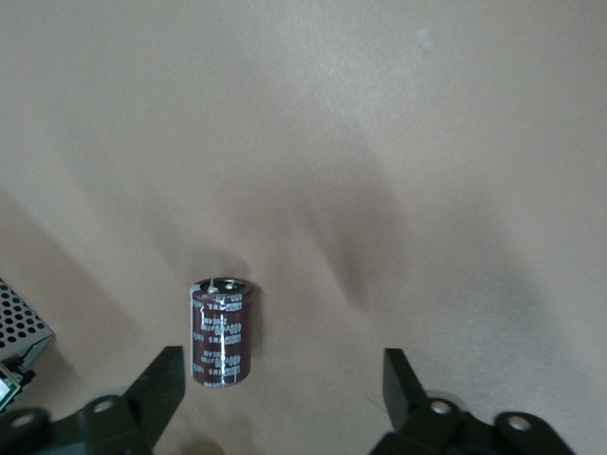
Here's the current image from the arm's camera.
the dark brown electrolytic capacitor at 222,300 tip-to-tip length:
2.1 inches.
